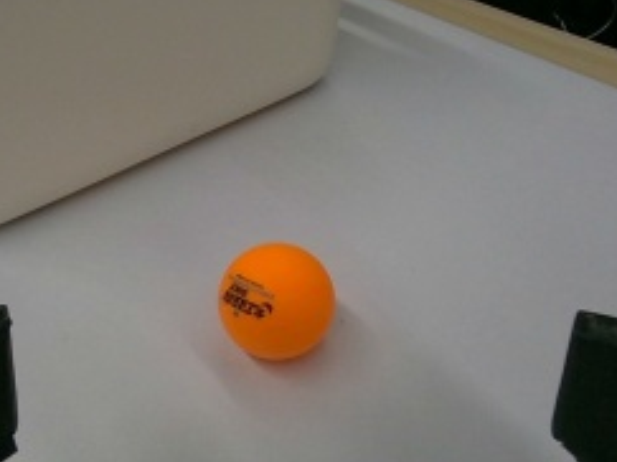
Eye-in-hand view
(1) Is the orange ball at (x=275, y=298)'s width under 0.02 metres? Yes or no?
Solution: no
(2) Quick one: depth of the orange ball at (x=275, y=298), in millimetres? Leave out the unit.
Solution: 174
